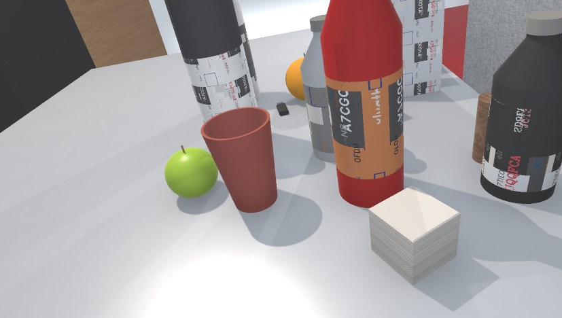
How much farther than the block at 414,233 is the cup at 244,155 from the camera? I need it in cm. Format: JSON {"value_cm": 9.2}
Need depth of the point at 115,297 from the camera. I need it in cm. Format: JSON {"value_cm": 36.5}
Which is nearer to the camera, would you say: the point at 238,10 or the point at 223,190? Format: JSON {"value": "point at 223,190"}
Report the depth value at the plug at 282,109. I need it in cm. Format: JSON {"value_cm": 65.9}
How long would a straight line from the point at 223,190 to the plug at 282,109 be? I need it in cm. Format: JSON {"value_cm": 23.0}
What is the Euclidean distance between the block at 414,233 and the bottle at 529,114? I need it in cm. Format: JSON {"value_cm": 15.4}
